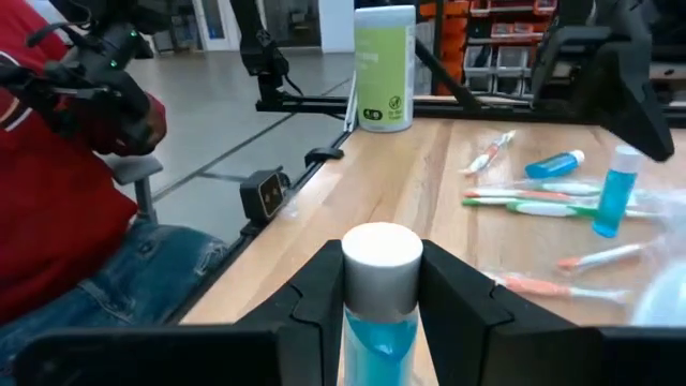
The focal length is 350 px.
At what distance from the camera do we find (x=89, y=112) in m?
0.437

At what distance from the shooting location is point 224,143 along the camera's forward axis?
297.2 cm

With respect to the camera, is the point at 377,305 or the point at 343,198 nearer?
the point at 377,305

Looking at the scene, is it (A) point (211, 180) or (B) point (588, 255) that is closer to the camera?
(B) point (588, 255)

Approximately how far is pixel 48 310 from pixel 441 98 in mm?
822

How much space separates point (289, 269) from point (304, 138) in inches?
105.82

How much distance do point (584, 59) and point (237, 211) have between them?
6.327 ft

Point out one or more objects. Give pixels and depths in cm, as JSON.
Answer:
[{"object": "small teal tube", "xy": [382, 295], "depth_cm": 9.0}]

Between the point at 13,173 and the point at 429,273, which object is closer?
the point at 429,273

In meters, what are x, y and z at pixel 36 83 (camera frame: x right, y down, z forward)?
(-0.369, -0.134, 0.410)

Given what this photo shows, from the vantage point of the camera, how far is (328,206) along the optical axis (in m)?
0.430

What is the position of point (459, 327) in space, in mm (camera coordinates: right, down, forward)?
(23, 27, 69)

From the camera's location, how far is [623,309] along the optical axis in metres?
0.267

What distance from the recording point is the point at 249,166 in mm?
2514

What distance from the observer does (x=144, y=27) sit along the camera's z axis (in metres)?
0.472

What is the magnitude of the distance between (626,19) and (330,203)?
32.1 cm

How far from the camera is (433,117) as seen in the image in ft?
2.319

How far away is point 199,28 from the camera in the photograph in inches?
225.66
